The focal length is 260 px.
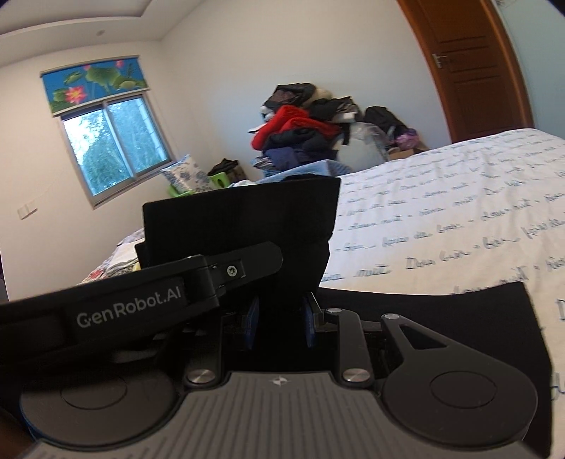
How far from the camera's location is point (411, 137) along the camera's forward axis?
1785 mm

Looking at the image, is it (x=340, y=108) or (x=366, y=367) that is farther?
(x=340, y=108)

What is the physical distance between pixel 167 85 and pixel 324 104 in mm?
1960

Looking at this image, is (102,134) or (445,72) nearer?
(445,72)

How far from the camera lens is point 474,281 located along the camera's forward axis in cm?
21.7

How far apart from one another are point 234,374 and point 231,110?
2882mm

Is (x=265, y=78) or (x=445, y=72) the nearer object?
(x=445, y=72)

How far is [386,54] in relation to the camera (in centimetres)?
171.5

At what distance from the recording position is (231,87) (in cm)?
238.9

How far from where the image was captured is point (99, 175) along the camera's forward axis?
1.95m

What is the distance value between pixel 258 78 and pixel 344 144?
3.797 feet

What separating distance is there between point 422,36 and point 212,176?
241.4 centimetres

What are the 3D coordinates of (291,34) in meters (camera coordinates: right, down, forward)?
(0.102, -1.883, 1.900)

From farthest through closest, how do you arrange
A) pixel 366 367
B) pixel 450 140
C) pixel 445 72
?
pixel 450 140
pixel 445 72
pixel 366 367

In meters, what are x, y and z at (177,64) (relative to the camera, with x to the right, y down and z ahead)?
(-1.202, -2.045, 2.436)

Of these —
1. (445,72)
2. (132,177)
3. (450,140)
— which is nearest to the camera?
(445,72)

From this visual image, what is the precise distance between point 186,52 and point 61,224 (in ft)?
7.36

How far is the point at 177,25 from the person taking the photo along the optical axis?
2.17 m

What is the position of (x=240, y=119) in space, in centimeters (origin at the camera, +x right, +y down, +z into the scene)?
(-42.0, -125.3, 254.8)

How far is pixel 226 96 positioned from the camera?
2.46m

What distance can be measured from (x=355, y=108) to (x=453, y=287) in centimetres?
215.6

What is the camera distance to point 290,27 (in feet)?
6.10

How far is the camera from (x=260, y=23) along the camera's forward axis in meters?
1.92
